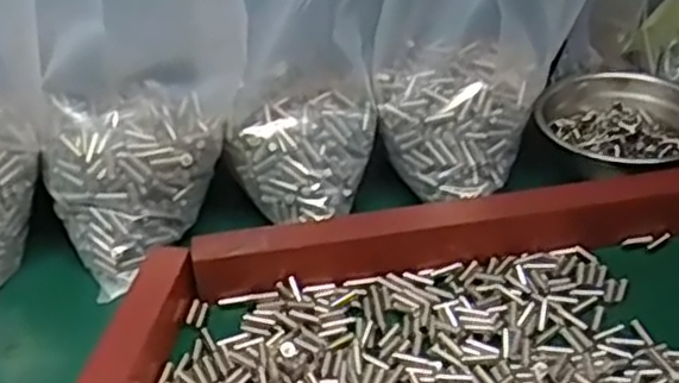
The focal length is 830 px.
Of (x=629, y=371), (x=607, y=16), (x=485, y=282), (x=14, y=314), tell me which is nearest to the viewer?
(x=629, y=371)

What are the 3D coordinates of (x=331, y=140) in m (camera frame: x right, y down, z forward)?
(-0.006, -0.034, 0.564)

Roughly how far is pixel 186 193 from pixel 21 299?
0.141 metres

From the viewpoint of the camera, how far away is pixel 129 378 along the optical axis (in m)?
0.459

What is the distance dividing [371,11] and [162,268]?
217 mm

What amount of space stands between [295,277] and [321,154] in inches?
3.48

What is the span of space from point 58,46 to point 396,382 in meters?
0.288

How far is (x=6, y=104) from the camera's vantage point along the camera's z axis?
1.832 feet

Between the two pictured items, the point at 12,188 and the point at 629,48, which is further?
the point at 629,48

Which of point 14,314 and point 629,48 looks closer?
point 14,314

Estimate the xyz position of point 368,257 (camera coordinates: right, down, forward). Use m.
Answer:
(0.018, 0.043, 0.534)

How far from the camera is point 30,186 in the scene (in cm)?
55.1

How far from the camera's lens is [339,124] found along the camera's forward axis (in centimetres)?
56.7

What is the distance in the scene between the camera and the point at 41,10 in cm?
49.7

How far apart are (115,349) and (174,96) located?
0.648 ft

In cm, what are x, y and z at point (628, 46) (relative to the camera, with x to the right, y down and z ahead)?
(22.5, -11.2, 64.9)

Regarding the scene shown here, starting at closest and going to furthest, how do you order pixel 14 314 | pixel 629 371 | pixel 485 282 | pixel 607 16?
1. pixel 629 371
2. pixel 485 282
3. pixel 14 314
4. pixel 607 16

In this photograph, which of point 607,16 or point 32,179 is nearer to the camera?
point 32,179

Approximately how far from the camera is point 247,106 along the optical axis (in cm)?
56.5

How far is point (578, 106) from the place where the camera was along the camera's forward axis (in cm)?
63.8

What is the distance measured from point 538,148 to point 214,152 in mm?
262

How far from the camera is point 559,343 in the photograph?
478 mm

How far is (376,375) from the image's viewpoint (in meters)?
0.467
